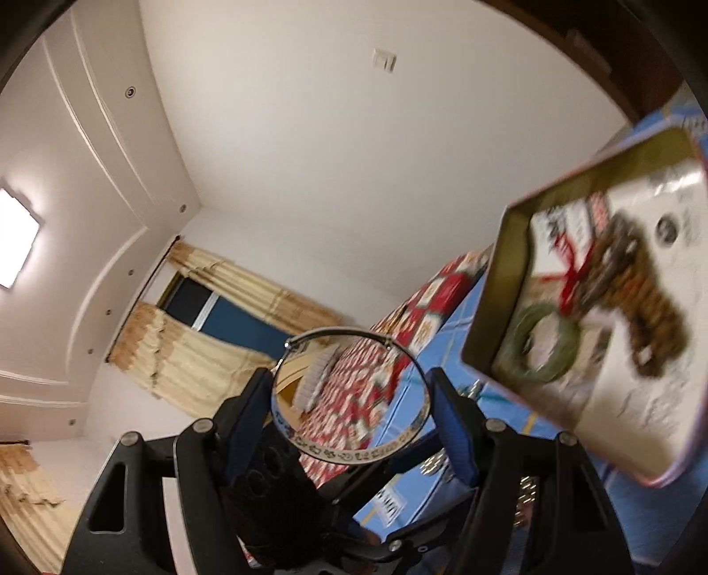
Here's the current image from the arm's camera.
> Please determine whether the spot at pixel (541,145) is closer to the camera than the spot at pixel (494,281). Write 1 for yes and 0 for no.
0
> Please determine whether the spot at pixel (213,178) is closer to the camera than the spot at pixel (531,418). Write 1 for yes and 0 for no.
0
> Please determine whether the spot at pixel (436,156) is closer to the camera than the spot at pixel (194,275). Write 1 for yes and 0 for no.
1
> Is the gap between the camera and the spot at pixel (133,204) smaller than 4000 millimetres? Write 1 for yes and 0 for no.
1
